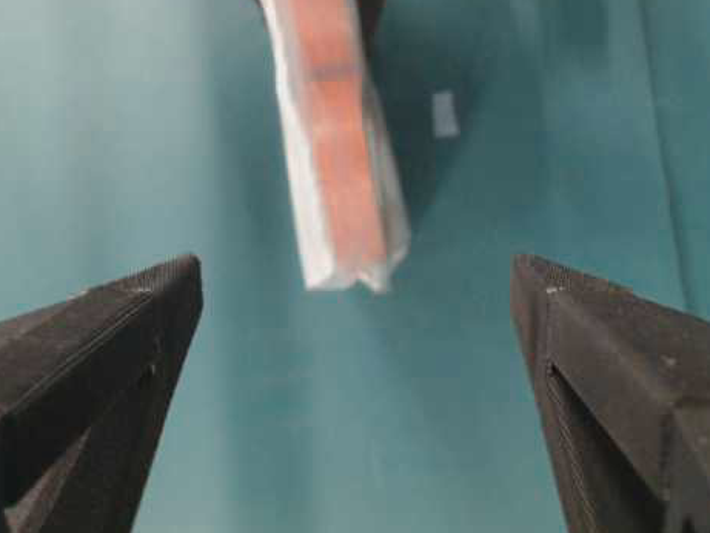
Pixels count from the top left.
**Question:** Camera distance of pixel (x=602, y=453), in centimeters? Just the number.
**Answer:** 12.4

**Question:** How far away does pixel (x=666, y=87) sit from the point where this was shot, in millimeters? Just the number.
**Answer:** 401

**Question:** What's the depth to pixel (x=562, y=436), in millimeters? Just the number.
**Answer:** 132

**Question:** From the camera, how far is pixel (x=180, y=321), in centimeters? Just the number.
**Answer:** 15.2

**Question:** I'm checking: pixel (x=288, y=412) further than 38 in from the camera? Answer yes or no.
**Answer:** no

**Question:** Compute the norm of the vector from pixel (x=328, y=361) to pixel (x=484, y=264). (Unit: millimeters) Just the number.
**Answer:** 73

